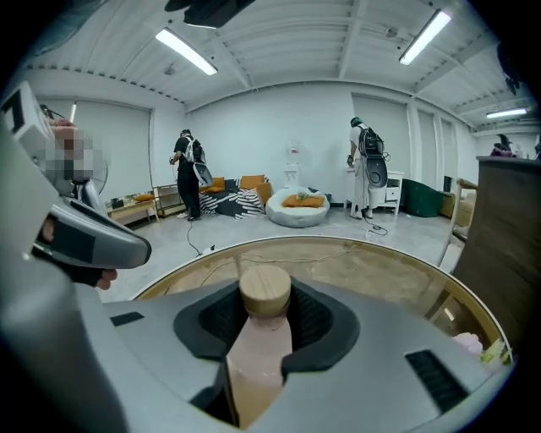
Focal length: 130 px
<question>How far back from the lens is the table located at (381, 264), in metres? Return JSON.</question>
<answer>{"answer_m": 0.23}</answer>
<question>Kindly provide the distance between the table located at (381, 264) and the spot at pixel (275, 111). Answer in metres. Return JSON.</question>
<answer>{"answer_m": 2.90}</answer>
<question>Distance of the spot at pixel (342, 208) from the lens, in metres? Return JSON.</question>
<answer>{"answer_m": 2.28}</answer>
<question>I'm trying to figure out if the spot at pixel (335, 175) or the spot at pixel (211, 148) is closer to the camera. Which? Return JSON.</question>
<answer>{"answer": "spot at pixel (335, 175)"}</answer>
